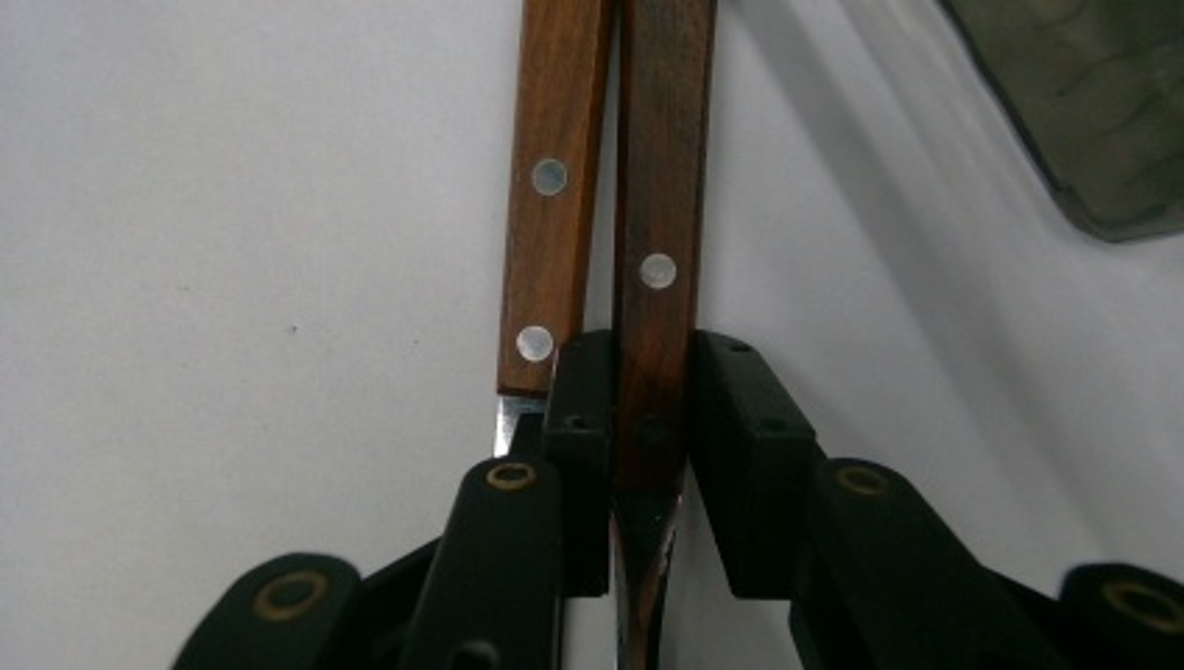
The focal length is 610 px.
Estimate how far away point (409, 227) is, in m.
0.111
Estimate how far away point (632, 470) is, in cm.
8.7
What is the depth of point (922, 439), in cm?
10.7
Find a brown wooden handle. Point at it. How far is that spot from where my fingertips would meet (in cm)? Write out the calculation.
Where the fingertips would meet: pixel (639, 370), depth ≈ 11.2 cm
Brown wooden handle: pixel (548, 328), depth ≈ 8.5 cm
Forward = object depth - fingertip depth = 8.5 - 11.2 = -2.7 cm
Right of the fingertips ≈ -1.5 cm
Down from the fingertips ≈ -0.8 cm
Distance = √(forward² + right² + down²) = √((-2.7)² + (-1.5)² + (-0.8)²) = 3.2 cm
